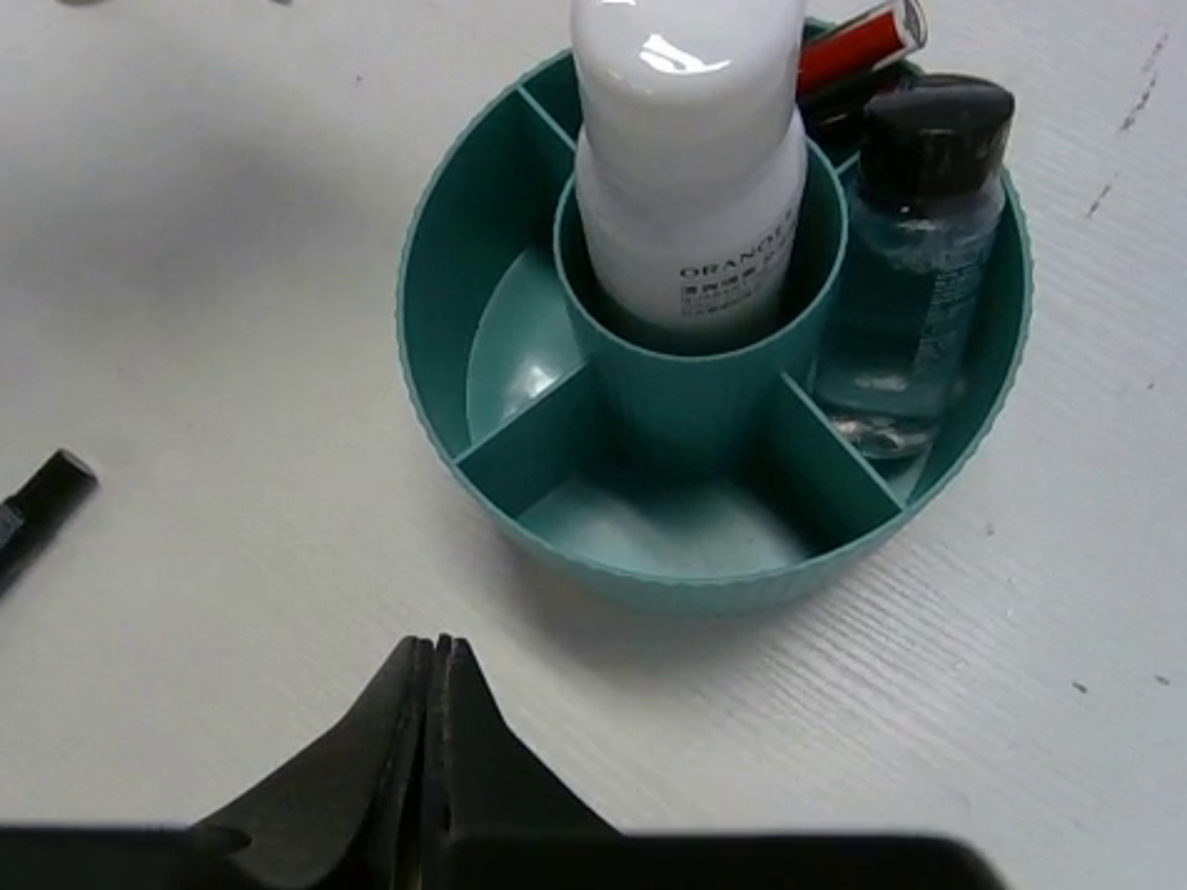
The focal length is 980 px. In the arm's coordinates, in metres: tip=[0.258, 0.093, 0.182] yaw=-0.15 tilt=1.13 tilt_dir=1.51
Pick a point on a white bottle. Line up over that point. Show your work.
White bottle: pixel (684, 26)
Spot straight below the gripper: (561, 726)
Offset right in the image ≈ 0.041 m
Offset up in the image ≈ 0.090 m
Image right, in the arm's axes = (cos(yaw), sin(yaw)) = (cos(-0.15), sin(-0.15)) = (0.989, -0.149)
Image up, in the arm's axes = (-sin(yaw), cos(yaw)) = (0.149, 0.989)
Move = offset right · image right + offset up · image up = 0.041 · (0.989, -0.149) + 0.090 · (0.149, 0.989) = (0.054, 0.083) m
New position = tip + move = (0.258, 0.093) + (0.054, 0.083) = (0.312, 0.176) m
Length of the move = √(0.054² + 0.083²) = 0.099 m
Lined up to begin with (within 0.02 m)? 0.099 ≥ 0.02, so no
